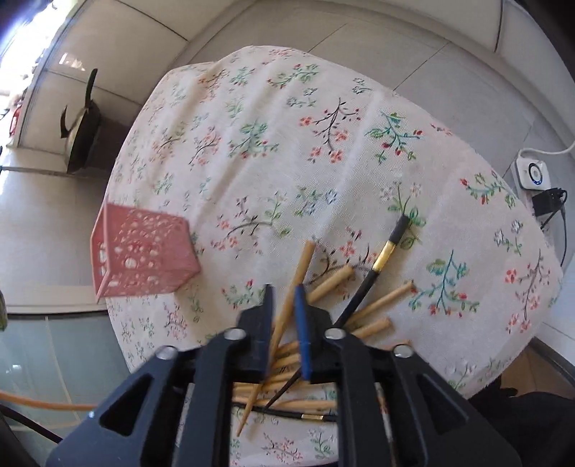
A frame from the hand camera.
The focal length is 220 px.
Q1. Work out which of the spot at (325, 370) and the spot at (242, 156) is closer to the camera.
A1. The spot at (325, 370)

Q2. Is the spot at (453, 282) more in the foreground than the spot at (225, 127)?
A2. Yes

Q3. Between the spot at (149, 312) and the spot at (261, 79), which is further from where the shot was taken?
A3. The spot at (149, 312)

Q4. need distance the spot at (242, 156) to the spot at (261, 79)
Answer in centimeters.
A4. Approx. 9.6 cm

